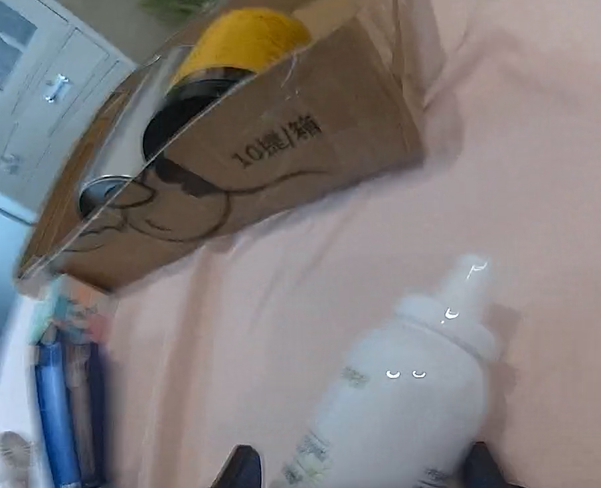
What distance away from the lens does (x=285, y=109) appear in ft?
0.59

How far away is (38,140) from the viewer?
3.491 ft

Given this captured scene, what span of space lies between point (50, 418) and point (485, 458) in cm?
30.3

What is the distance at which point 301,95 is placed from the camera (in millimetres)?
173

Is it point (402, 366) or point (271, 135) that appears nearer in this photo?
point (402, 366)

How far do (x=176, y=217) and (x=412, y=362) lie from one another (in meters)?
0.20

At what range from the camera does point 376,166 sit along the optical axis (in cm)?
20.0

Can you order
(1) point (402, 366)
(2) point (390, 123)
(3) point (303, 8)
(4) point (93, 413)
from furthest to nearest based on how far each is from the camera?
(3) point (303, 8) > (4) point (93, 413) > (2) point (390, 123) > (1) point (402, 366)

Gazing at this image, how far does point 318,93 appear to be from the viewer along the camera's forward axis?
0.560ft

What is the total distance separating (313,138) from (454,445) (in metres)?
0.15

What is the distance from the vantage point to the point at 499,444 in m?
0.10

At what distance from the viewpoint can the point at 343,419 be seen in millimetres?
92

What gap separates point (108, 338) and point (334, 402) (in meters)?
0.29

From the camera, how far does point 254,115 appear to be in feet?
0.61

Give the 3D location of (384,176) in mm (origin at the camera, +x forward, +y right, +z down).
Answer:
(201, 41, -34)

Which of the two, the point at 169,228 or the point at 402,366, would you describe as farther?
the point at 169,228

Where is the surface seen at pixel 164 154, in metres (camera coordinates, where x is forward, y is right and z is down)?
(0.212, -0.074, -0.051)

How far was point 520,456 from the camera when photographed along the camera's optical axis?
0.10 meters

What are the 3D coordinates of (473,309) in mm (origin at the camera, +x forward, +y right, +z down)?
(96, 44, 16)

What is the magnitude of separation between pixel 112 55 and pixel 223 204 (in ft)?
2.78

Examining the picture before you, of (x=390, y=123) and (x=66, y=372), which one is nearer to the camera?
(x=390, y=123)

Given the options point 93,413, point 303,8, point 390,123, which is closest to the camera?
point 390,123

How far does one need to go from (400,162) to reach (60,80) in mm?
1062
